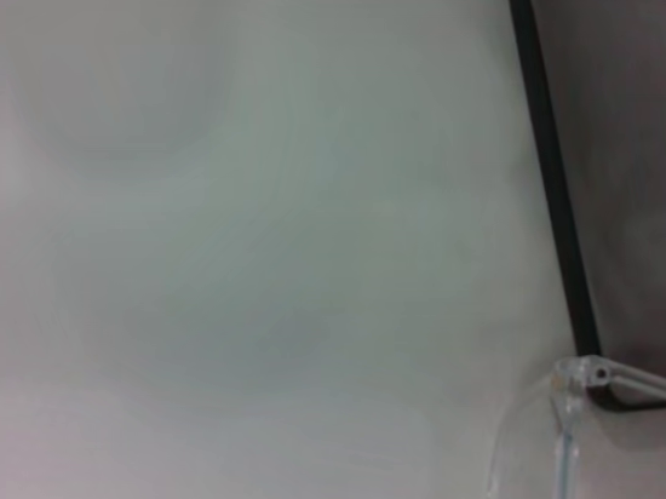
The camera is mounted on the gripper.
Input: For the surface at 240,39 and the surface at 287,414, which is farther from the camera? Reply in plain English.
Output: The surface at 240,39 is farther.
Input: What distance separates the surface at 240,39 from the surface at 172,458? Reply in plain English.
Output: I'd say 14.8 cm.
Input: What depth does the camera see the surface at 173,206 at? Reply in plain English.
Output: That's 24.9 cm.
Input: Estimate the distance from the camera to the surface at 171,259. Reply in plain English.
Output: About 24.4 cm.
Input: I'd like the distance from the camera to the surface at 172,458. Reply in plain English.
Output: Maybe 22.7 cm.
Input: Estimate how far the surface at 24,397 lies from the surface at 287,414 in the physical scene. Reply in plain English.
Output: About 8.2 cm, straight-line.
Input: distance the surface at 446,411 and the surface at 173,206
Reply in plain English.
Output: 11.3 cm or so.
